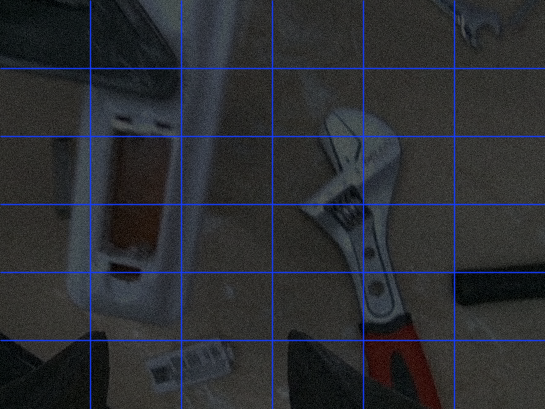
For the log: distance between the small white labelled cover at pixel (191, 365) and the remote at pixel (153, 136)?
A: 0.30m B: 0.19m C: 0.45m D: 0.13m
B
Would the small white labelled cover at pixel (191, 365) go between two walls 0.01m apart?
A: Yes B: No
B
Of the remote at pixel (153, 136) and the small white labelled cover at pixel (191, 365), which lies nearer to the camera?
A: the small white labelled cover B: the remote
B
